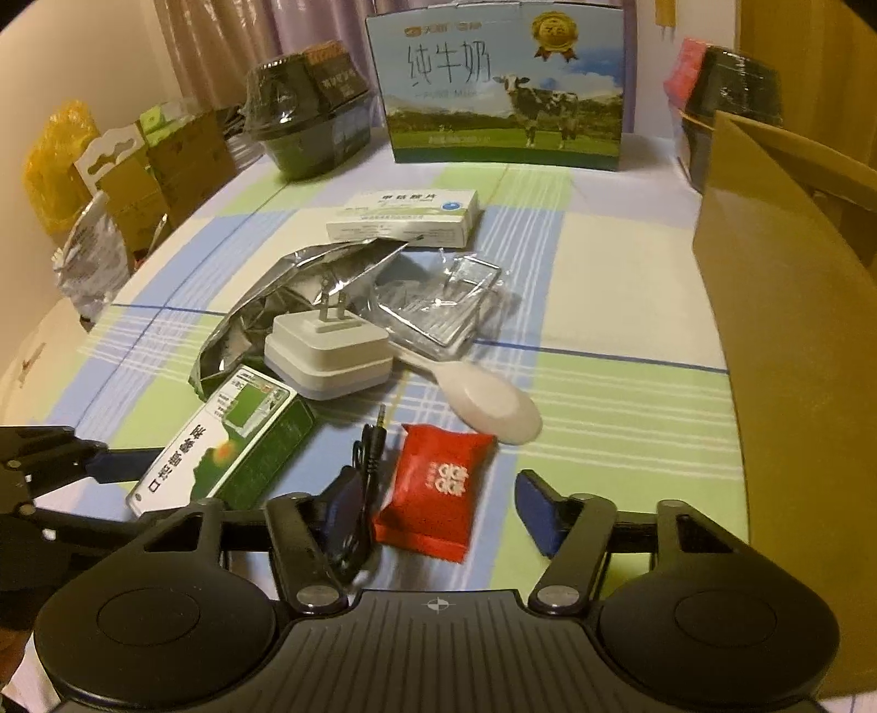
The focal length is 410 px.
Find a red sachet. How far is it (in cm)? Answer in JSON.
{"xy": [436, 488], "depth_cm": 17.9}
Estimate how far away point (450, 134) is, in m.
0.41
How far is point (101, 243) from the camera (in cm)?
79.6
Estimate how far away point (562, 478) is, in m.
0.19
